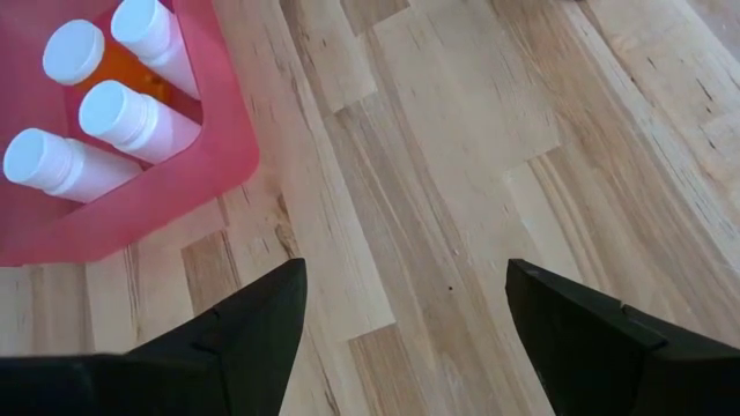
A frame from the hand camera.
If the camera pans steadily, which direction, right or left, makes the white cap near column 75, row 45 drop out of view soonest?
Right
For a loop over y counting up from 0 in top-left-origin pixel coordinates, which is reached first, the white bottle near column 52, row 163 or the white cap near column 75, row 45?
The white cap
